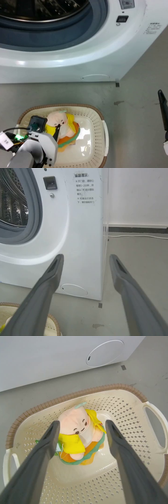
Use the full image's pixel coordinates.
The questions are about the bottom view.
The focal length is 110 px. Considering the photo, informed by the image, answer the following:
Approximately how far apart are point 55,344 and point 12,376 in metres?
0.15

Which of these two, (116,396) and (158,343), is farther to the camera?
(158,343)

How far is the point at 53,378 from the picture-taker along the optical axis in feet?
1.31

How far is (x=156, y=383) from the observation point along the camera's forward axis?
43.6 centimetres

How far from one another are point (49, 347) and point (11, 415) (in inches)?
9.10

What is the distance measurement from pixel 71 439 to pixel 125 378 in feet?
1.11

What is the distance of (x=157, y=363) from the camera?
0.46 metres

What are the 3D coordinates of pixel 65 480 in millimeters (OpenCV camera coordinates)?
(-49, 163, 300)

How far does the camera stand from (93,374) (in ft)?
1.36

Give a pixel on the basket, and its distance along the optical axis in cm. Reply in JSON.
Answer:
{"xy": [131, 413], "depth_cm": 29.1}

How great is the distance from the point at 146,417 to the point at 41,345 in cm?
27.9

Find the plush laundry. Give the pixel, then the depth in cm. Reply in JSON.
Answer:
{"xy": [77, 433], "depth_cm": 22.6}

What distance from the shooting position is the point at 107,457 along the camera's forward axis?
0.33 meters

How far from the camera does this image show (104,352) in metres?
0.33

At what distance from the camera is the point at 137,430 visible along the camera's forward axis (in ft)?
0.93

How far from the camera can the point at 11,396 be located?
374mm

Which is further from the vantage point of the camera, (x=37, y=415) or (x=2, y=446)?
(x=2, y=446)

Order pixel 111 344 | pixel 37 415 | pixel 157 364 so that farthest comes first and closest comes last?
pixel 157 364 > pixel 111 344 > pixel 37 415

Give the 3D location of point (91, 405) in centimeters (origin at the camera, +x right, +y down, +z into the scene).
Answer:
(1.9, -3.9, 30.5)
